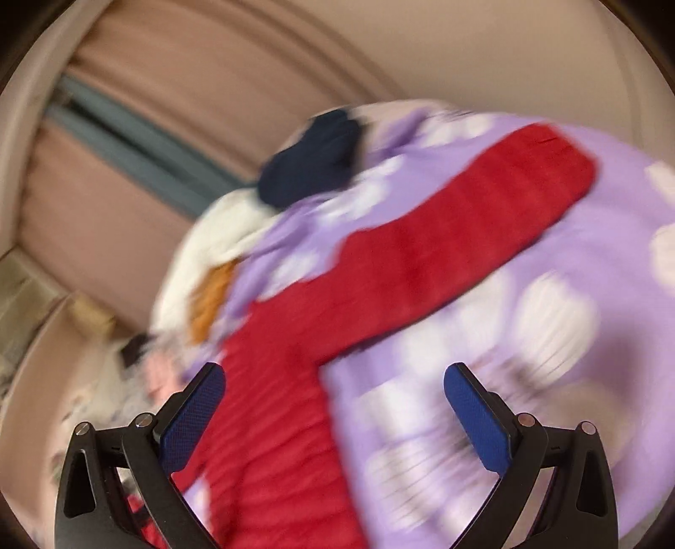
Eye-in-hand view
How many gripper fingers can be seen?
Two gripper fingers can be seen.
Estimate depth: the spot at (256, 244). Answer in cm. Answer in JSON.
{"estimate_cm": 59.4}
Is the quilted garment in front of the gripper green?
No, the quilted garment is red.
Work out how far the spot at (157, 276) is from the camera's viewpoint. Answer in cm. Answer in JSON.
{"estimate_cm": 140.6}
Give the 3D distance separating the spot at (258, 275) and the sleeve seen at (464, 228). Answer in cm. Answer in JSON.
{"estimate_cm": 51.5}
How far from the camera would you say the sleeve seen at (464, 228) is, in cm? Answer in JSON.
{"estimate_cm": 20.9}
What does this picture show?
A red quilted garment with a sleeve stretched out lies on purple fabric with white flowers, with other clothes or cloths piled behind it and two gripper fingers in the foreground.
